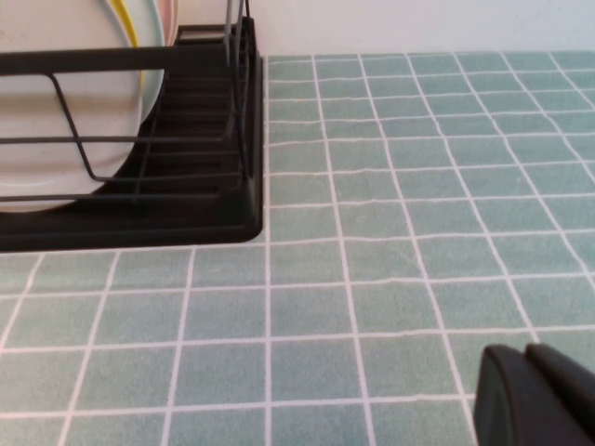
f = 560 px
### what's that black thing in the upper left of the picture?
it's a black dish rack with plates in it.

### Kindly provide the distance between the rack at <215, 214> and the point at <349, 372>. Measure in inches. Roughly is fine.
5

### Depth to the rack at <215, 214>, please. Measure in inches. Roughly is fine.
14

### What depth does the camera see the point at <274, 214> at (inches)? Roughly is fine.
15

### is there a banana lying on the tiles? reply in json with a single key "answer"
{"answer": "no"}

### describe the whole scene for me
a counter covered in greenish square tiles with pale grout lines fills most of the view. a black rack holding some plates stands at the upper left, with a pale wall behind. a dark, blurry shape pokes in at the lower right corner.

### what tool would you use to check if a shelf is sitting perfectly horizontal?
a spirit level

### At what distance from the camera does the point at <349, 372> appear (inches)? Roughly is fine.
11

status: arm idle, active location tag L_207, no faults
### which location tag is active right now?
L_207

